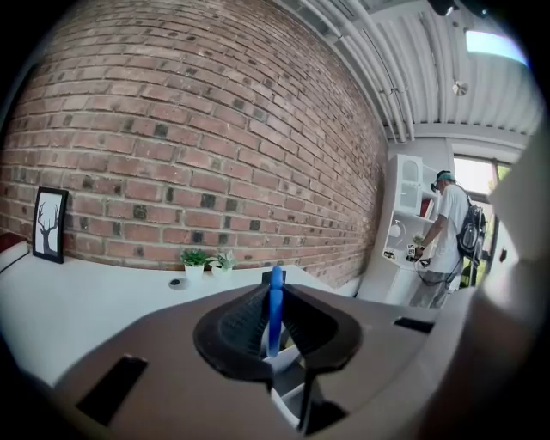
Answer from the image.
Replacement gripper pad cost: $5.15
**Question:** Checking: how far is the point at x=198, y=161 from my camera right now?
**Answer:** From the viewpoint of this photo, the point at x=198, y=161 is 0.34 m away.

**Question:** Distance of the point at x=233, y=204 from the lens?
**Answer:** The depth of the point at x=233, y=204 is 0.43 m.

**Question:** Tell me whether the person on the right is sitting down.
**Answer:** No, the person on the right is standing.

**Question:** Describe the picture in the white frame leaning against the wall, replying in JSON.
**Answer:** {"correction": "The frame is black, not white", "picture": "a dark, bare tree-like shape on a pale background"}

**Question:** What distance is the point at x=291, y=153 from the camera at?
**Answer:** The point at x=291, y=153 is at a depth of 0.53 m.

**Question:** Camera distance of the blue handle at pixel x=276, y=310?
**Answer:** The distance from the camera to the blue handle at pixel x=276, y=310 is 0.08 m.

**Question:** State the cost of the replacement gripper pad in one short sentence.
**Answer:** The replacement gripper pad costs $5.15.

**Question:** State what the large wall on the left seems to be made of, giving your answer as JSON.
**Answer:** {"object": "large wall on the left", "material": "brick"}

